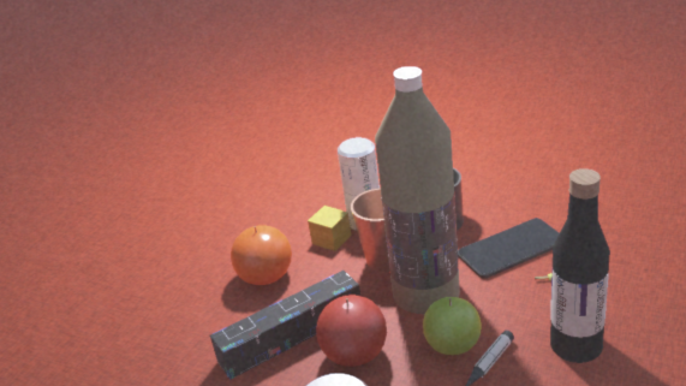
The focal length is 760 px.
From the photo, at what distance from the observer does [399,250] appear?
0.913m

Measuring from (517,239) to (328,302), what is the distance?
28.9 centimetres

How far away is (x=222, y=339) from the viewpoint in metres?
0.898

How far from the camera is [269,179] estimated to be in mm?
1279

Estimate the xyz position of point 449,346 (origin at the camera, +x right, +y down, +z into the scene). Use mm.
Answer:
(122, 175, 858)

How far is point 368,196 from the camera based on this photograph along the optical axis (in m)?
1.038

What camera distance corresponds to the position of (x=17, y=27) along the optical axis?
7.035ft

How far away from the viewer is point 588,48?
1.573 meters

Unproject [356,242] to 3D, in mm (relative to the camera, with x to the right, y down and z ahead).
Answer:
(20, 71, 1100)

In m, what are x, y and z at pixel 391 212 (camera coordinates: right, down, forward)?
(0.057, 0.023, 0.889)

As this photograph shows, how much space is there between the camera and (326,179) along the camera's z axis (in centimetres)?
125.7

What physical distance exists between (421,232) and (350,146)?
228 mm

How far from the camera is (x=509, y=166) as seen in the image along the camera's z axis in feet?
4.004

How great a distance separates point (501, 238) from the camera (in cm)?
105.0
